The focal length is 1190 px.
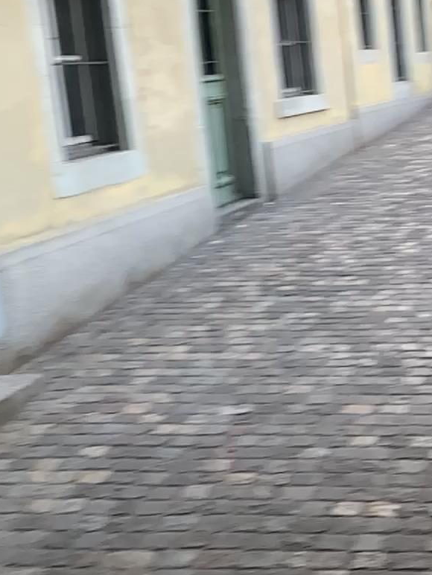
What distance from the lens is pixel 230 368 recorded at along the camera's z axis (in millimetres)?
4868

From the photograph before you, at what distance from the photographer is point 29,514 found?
12.1ft

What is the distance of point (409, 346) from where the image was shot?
4.92 m

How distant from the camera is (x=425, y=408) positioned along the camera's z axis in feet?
13.8

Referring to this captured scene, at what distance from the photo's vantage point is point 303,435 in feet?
13.4
